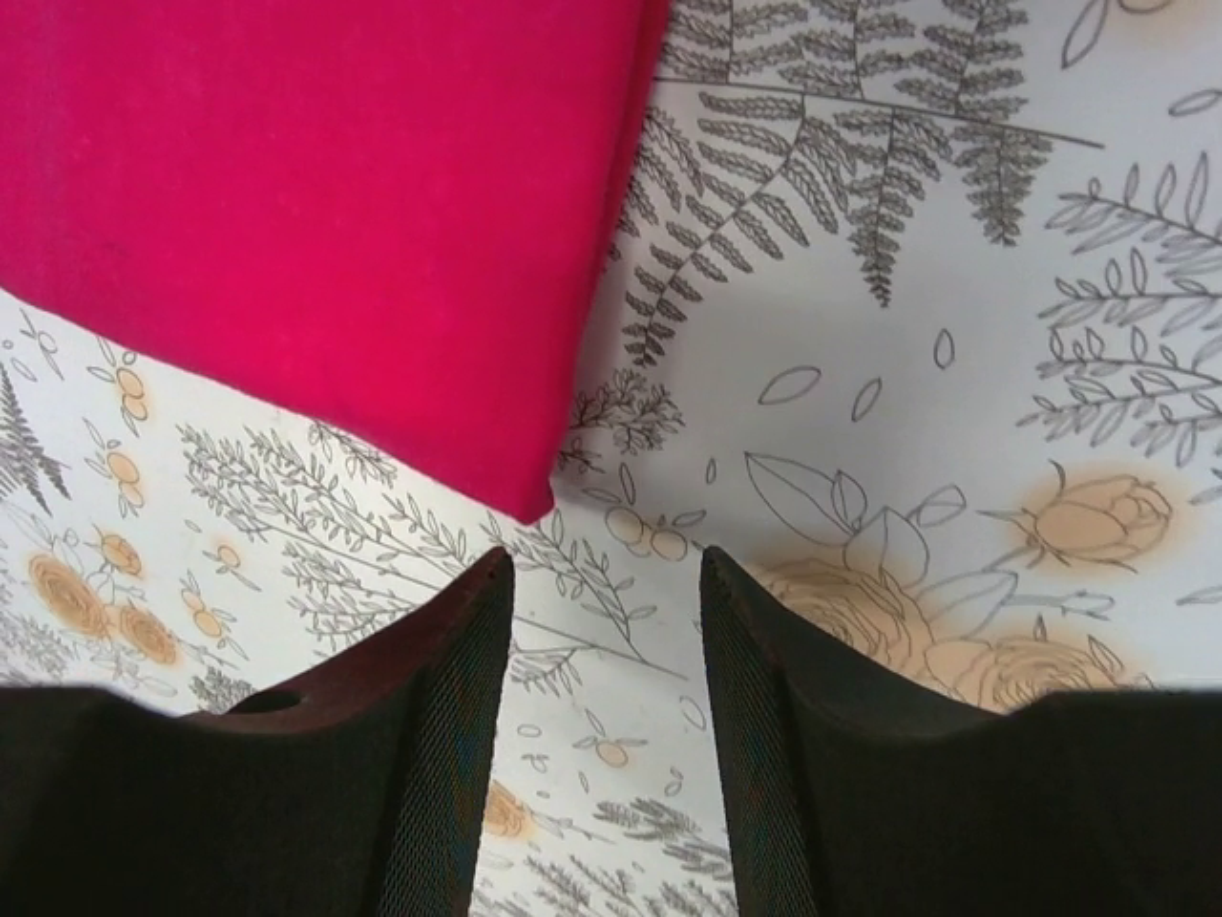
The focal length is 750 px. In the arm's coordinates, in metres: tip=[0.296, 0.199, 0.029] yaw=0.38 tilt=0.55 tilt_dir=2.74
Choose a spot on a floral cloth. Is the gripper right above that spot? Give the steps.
Floral cloth: at (902, 363)
Where the gripper would land: (635, 522)
Offset right in the image ≈ 0.048 m
Offset up in the image ≈ 0.043 m
Image right, in the arm's axes = (cos(yaw), sin(yaw)) = (cos(0.38), sin(0.38)) = (0.929, 0.371)
Image up, in the arm's axes = (-sin(yaw), cos(yaw)) = (-0.371, 0.929)
Move = offset right * image right + offset up * image up = 0.048 * (0.929, 0.371) + 0.043 * (-0.371, 0.929) = (0.029, 0.058) m
Target = tip + move = (0.296, 0.199) + (0.029, 0.058) = (0.325, 0.257) m
Length of the move = sqrt(0.029^2 + 0.058^2) = 0.065 m
Lined up (within 0.02 m)? 0.065 >= 0.02, so no
